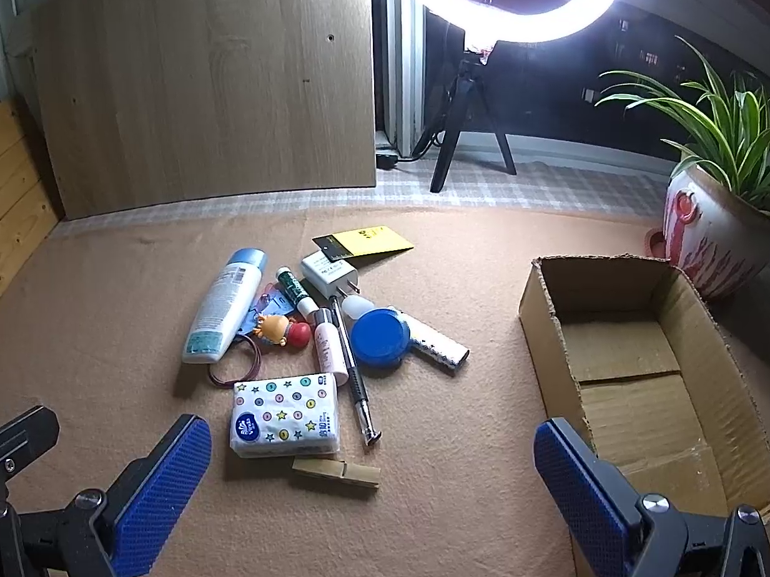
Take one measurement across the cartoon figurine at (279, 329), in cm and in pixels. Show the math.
Real span ≈ 4.8 cm
Opposite edges: (257, 324), (310, 338)
Apparent span = sqrt((310 - 257)^2 + (338 - 324)^2) = 55 px
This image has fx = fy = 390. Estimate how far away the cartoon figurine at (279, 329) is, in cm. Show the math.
Depth = focal length * real span / apparent span = 390 * 4.8 / 55 = 34.0 cm
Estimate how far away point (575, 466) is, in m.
0.078
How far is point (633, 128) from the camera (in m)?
0.545
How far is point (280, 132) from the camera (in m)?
0.466
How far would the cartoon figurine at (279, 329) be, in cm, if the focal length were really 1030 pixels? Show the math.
Depth = focal length * real span / apparent span = 1030 * 4.8 / 55 = 89.9 cm
